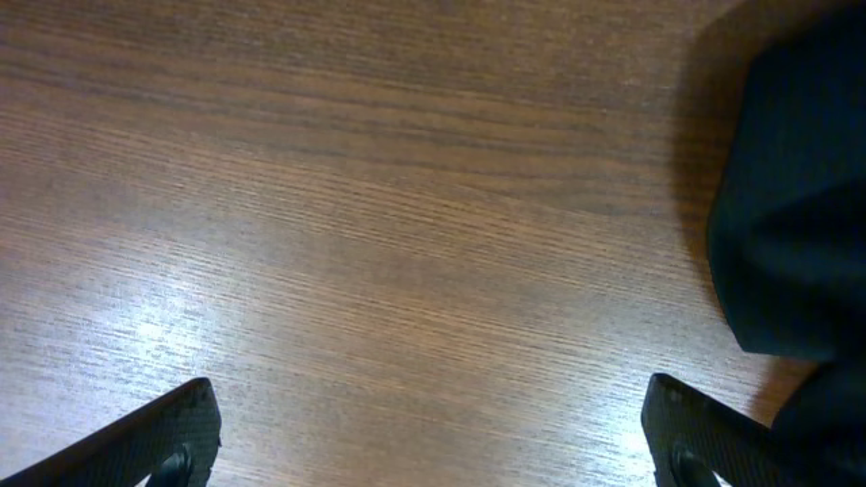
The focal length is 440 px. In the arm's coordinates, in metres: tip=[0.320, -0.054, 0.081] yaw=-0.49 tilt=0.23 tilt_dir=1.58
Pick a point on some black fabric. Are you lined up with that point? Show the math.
Black fabric: pixel (786, 237)
Going straight down, the gripper lands at: (456, 269)
Error right in the picture ≈ 0.120 m
Error up in the picture ≈ 0.020 m
Picture right, in the arm's axes = (cos(yaw), sin(yaw)) = (cos(-0.49), sin(-0.49)) = (0.882, -0.471)
Picture up, in the arm's axes = (-sin(yaw), cos(yaw)) = (0.471, 0.882)
Move = error right × picture right + error up × picture up = 0.120 × (0.882, -0.471) + 0.020 × (0.471, 0.882) = (0.115, -0.039) m
Target = tip + move = (0.320, -0.054) + (0.115, -0.039) = (0.435, -0.093) m
Distance to move = √(0.115² + (-0.039)²) = 0.121 m
Lined up (within 0.02 m)? 0.121 ≥ 0.02, so no
